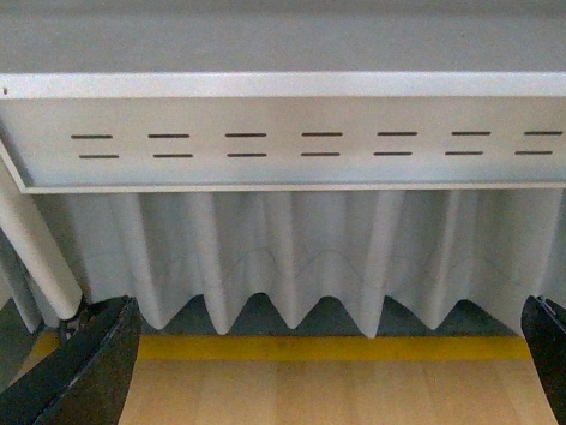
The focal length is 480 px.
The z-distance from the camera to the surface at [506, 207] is 0.700 m.
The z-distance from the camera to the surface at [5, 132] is 0.513 m.
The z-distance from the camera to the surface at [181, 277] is 0.787 m.
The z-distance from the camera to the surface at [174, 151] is 0.533 m.
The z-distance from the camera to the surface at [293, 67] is 0.388 m.
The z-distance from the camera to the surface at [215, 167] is 0.551 m.
